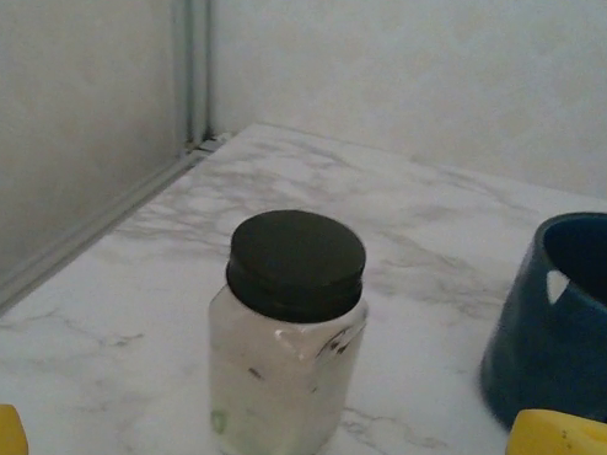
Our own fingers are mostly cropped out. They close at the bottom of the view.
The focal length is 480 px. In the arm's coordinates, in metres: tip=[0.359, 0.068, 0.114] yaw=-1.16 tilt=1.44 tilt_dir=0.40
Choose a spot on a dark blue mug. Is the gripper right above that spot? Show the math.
Dark blue mug: at (571, 347)
Spot straight below the gripper: below the picture
Error right in the picture ≈ 0.119 m
Error up in the picture ≈ 0.073 m
Picture right, in the arm's axes = (cos(yaw), sin(yaw)) = (cos(-1.16), sin(-1.16)) = (0.399, -0.917)
Picture up, in the arm's axes = (-sin(yaw), cos(yaw)) = (0.917, 0.399)
Move = error right × picture right + error up × picture up = 0.119 × (0.399, -0.917) + 0.073 × (0.917, 0.399) = (0.114, -0.080) m
Target = tip + move = (0.359, 0.068) + (0.114, -0.080) = (0.473, -0.012) m
Distance to move = √(0.114² + (-0.080)²) = 0.139 m
Lined up (within 0.02 m)? 0.139 ≥ 0.02, so no
